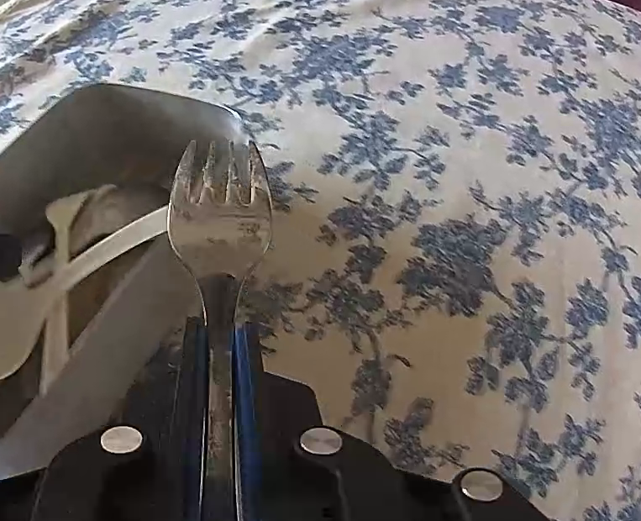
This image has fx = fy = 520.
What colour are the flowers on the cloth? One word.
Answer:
Blue
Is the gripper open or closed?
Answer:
The gripper is nearly closed, with its fingers around the fork's handle.
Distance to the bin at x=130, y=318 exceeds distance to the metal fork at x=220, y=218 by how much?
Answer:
6.4 centimetres
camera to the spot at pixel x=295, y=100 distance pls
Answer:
34.4 centimetres
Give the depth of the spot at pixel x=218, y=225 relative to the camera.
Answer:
12.9 centimetres
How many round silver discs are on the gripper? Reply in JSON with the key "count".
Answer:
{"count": 3}
